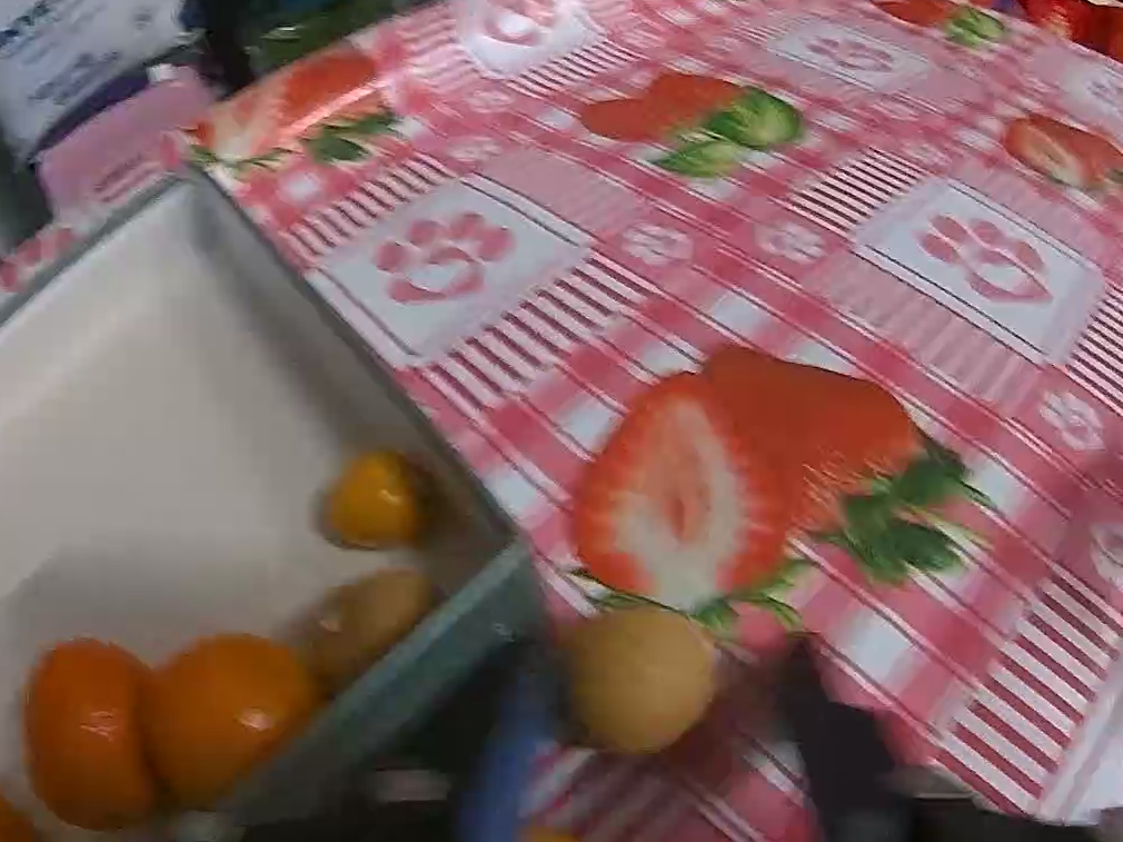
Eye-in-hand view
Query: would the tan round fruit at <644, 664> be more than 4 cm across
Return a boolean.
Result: false
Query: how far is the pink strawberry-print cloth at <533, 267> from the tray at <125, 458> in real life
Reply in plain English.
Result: Taking depth into account, the tray at <125, 458> and the pink strawberry-print cloth at <533, 267> are 13.9 cm apart.
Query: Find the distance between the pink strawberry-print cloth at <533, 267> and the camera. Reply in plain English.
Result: The pink strawberry-print cloth at <533, 267> has a depth from the camera of 19.7 cm.
